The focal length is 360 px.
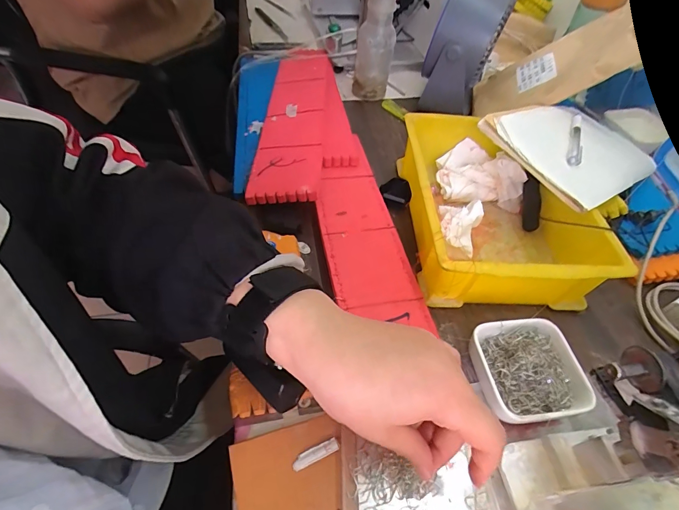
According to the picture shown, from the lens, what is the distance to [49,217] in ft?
0.70

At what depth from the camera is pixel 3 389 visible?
0.19m

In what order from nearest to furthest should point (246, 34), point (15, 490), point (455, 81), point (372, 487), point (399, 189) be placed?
point (15, 490), point (372, 487), point (399, 189), point (455, 81), point (246, 34)

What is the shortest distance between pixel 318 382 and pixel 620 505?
226mm

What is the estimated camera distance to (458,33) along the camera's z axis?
18.96 inches

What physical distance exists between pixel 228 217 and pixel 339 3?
74.0 centimetres

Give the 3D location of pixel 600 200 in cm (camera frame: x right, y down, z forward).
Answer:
(26.1, -5.4, 36.2)

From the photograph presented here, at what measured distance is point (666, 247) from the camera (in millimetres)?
394

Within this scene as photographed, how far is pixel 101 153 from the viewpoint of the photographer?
255mm

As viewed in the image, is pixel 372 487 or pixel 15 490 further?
pixel 372 487

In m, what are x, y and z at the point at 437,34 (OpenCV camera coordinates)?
(0.133, -0.299, 0.491)

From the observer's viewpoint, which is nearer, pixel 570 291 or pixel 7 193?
pixel 7 193

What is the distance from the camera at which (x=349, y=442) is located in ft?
0.90

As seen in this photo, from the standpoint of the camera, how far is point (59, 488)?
0.675 ft

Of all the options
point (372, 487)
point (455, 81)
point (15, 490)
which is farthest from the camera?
point (455, 81)

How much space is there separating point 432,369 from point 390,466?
4.40 inches

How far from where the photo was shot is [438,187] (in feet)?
1.49

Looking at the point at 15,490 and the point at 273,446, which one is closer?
the point at 15,490

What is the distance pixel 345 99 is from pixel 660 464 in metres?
0.58

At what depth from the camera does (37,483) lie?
0.645 feet

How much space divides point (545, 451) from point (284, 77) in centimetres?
57.2

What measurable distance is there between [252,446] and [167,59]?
0.78 meters

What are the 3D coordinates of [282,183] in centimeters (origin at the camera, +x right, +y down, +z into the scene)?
(-6.4, -7.9, 40.2)
